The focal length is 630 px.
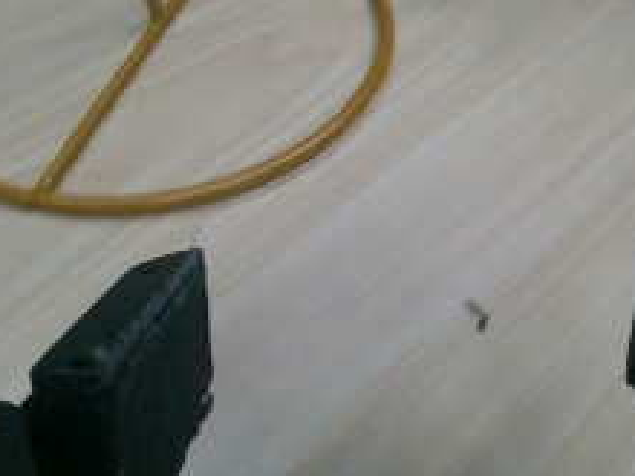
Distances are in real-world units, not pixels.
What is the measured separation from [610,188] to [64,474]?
0.160m

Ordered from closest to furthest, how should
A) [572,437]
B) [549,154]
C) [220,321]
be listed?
1. [572,437]
2. [220,321]
3. [549,154]

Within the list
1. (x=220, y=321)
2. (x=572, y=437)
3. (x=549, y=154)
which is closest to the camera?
(x=572, y=437)

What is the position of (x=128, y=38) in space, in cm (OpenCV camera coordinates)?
(-6.4, -6.8, 22.1)

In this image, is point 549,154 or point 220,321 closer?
point 220,321

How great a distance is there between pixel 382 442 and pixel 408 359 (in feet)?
0.070

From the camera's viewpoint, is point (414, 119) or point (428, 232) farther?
point (414, 119)

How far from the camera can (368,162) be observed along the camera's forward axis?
0.609ft

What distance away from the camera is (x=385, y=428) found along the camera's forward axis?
14.1 cm

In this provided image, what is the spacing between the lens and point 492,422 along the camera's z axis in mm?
140

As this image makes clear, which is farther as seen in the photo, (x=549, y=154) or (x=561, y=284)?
(x=549, y=154)

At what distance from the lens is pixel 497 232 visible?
0.556 feet

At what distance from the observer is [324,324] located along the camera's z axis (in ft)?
0.513

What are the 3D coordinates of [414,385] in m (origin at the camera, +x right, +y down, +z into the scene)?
(0.023, 0.035, 0.146)

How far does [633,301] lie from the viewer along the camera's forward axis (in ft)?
0.509

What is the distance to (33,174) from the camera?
0.616 feet

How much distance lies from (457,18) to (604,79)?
5.6 centimetres

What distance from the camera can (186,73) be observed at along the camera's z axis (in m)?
0.210

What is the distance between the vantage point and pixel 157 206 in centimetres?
17.7

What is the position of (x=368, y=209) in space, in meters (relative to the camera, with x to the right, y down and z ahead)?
(0.015, -0.008, 0.176)

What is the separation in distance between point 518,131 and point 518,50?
3.8 centimetres

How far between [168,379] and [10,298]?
10.1 cm

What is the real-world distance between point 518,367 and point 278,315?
60 millimetres
